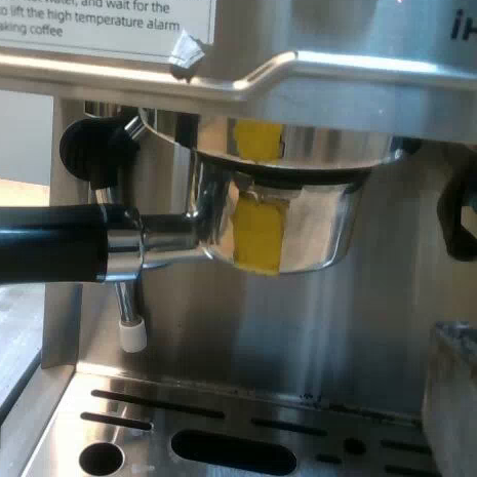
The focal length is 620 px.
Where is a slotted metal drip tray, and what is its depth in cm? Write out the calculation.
Pixel: (115, 426)
Edges: (49, 424), (400, 424)
Apparent size = 400 - 49 = 351 px
Actual size: about 16.6 cm
Distance from the camera = focal length * actual size / apparent size = 620 * 16.6 / 351 = 29.3 cm
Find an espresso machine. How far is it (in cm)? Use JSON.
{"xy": [273, 248], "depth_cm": 20.4}
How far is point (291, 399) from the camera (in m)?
0.315
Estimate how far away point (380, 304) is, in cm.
28.8
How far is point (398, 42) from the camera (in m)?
0.138
